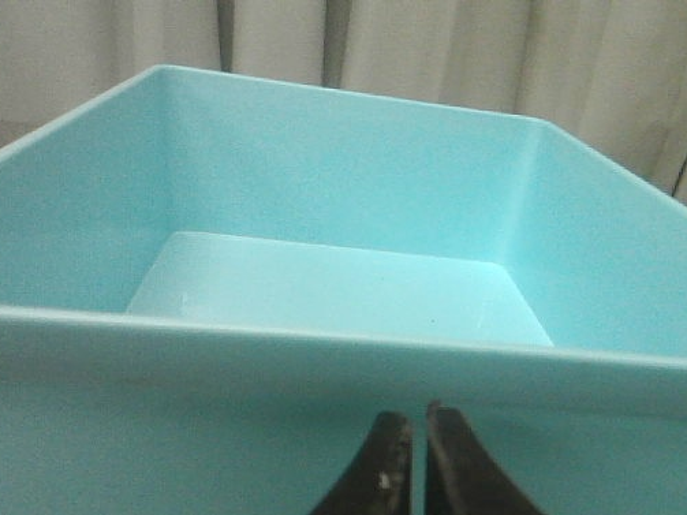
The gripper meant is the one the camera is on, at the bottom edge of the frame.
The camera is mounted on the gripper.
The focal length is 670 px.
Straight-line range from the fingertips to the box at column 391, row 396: three centimetres.
